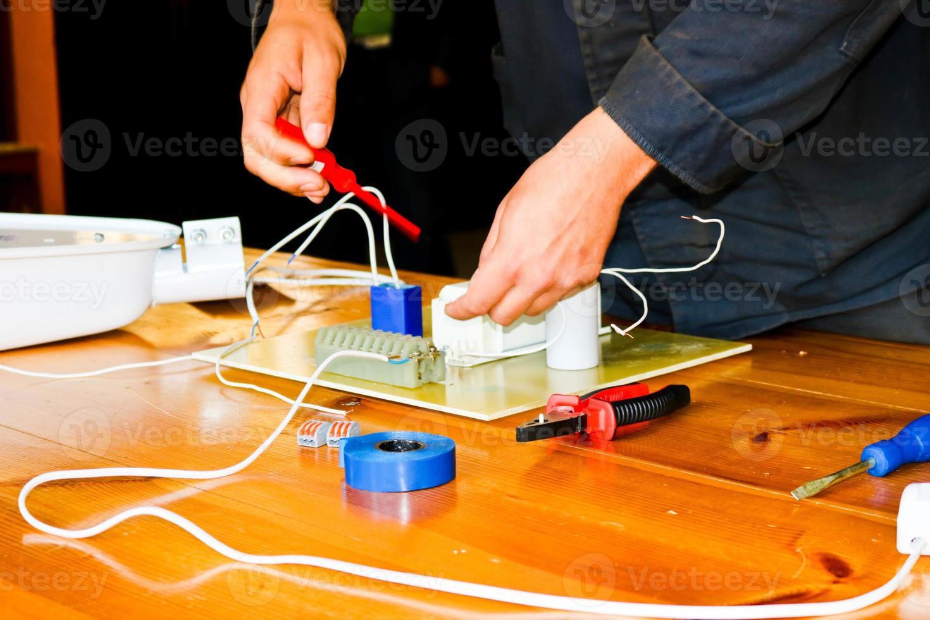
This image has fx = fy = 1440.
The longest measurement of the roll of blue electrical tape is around 7.6 cm.
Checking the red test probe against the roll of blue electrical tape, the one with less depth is the roll of blue electrical tape.
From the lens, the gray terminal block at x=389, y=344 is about 117.1 cm away.
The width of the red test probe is 2.1 cm.
